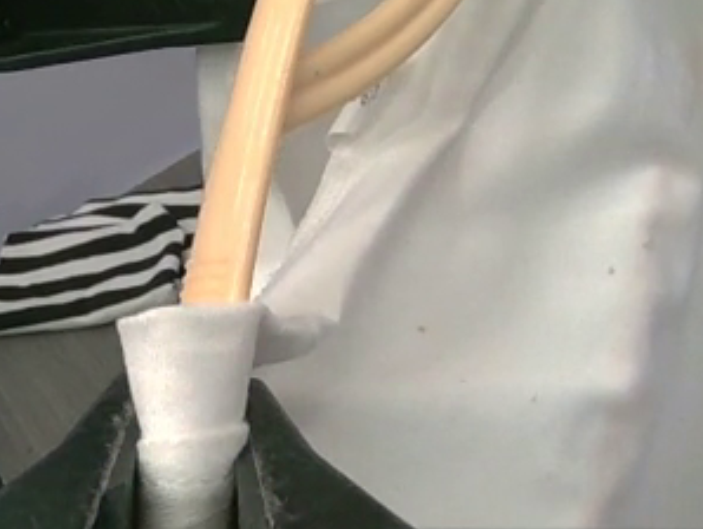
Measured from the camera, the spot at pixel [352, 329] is 167 mm away.
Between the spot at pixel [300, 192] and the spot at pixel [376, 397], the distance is 41 mm.
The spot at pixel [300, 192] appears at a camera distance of 176 mm.
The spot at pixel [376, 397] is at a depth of 175 mm.
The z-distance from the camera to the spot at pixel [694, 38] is 210 mm.
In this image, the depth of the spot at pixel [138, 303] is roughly 779 mm.
